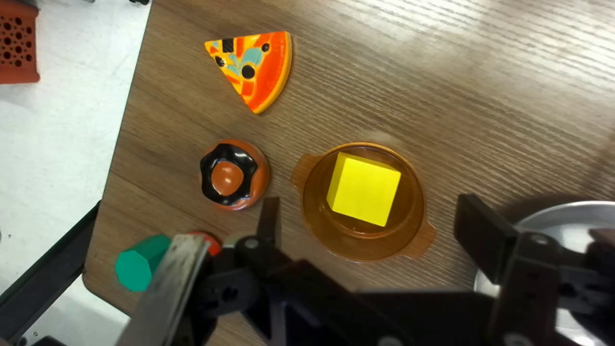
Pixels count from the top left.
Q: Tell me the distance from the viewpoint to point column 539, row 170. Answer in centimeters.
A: 24.3 cm
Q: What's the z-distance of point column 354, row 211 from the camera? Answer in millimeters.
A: 257 mm
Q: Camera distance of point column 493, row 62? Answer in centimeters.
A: 23.8 cm
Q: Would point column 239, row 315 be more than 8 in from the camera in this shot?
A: yep
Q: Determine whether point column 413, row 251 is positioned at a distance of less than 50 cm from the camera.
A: yep
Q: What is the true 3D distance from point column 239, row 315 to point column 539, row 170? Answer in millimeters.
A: 278 mm
